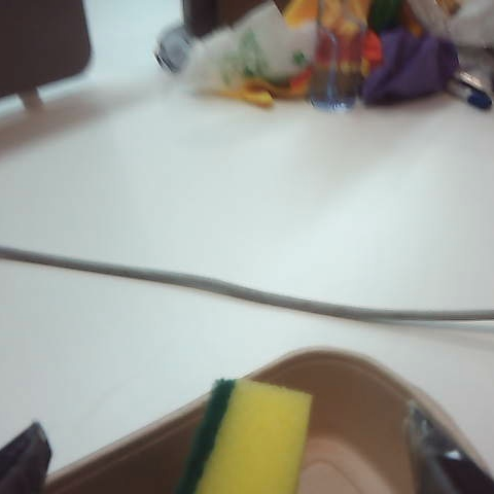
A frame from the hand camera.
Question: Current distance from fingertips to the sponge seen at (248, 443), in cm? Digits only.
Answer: 3.8

